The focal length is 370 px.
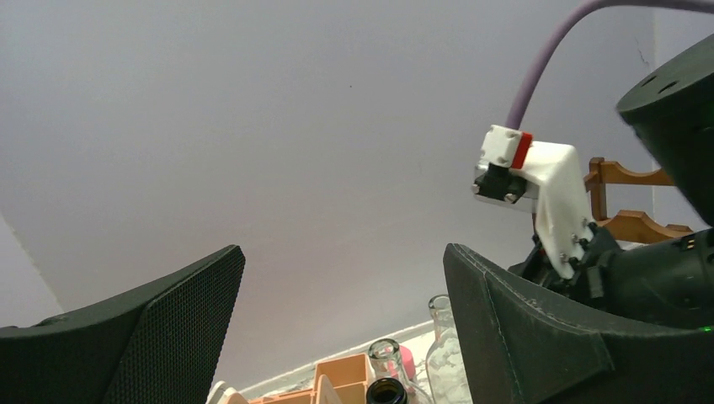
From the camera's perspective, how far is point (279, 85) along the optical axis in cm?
58.0

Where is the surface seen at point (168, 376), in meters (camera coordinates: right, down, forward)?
(-0.048, 0.043, 0.091)

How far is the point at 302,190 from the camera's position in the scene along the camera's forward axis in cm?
63.4

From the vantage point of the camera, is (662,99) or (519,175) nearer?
(662,99)

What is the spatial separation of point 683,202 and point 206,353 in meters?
1.01

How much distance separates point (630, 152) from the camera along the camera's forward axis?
2.559 feet

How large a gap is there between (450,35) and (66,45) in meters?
0.58

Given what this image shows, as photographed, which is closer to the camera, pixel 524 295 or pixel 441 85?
pixel 524 295

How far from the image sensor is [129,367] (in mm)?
75

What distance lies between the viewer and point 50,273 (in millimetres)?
581

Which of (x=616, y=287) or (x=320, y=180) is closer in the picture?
(x=616, y=287)

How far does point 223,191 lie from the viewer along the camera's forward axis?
0.60 meters

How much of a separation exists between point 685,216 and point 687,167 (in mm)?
889

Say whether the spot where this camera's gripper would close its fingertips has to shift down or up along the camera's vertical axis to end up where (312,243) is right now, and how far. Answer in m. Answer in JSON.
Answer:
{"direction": "down", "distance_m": 0.049}

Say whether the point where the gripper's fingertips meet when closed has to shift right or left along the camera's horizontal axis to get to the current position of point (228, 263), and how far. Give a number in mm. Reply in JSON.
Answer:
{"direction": "left", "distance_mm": 41}

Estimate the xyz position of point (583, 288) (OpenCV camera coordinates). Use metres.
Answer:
(0.112, 0.041, 0.181)

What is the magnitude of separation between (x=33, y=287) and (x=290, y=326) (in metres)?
0.41

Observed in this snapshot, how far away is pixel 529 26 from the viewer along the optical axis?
2.122ft

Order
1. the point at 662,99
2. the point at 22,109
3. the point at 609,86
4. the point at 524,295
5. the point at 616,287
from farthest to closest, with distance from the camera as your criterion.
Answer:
the point at 609,86 > the point at 22,109 > the point at 616,287 > the point at 662,99 > the point at 524,295

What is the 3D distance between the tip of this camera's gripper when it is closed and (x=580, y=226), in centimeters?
13.7

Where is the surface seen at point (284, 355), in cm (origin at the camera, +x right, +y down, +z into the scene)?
(-15.1, 29.4, 71.3)

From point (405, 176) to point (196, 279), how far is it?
58.3 cm

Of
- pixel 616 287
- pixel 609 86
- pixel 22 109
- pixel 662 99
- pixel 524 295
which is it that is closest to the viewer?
pixel 524 295

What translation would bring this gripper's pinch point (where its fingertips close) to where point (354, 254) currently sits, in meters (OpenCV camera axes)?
(-0.004, 0.072, 0.540)

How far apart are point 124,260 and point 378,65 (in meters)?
0.53

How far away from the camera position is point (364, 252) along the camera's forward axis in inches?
27.26

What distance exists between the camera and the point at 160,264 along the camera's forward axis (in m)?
0.61
